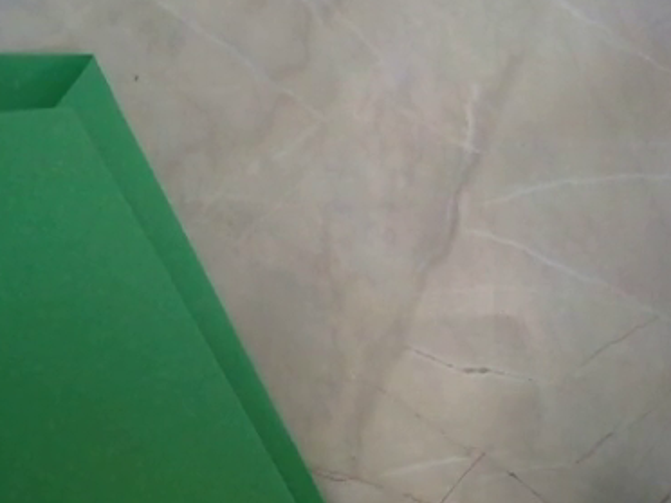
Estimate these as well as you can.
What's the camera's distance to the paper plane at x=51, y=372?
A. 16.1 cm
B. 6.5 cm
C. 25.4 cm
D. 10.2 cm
B.
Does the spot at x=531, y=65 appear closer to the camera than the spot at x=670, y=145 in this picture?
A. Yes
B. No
A.
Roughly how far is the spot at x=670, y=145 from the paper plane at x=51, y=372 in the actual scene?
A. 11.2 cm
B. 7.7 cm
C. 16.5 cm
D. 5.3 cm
A.
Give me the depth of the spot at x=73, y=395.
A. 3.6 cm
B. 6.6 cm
B.
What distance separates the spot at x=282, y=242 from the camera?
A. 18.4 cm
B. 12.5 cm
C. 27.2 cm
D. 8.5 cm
D.
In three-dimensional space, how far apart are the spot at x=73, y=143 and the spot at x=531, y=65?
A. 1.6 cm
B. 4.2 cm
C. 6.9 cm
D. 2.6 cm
C.
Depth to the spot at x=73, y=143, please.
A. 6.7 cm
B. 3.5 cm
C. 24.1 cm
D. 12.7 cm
A.
